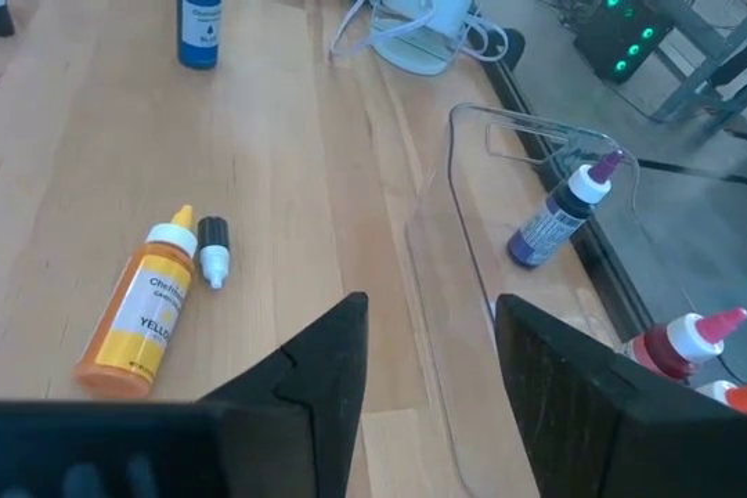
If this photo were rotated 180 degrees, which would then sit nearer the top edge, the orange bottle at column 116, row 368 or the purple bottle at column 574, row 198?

The orange bottle.

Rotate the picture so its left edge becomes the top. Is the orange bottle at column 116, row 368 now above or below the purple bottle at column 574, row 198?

Above.

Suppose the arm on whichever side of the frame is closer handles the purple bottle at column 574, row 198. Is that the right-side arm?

Yes.

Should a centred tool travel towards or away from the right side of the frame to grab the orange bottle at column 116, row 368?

Away from.

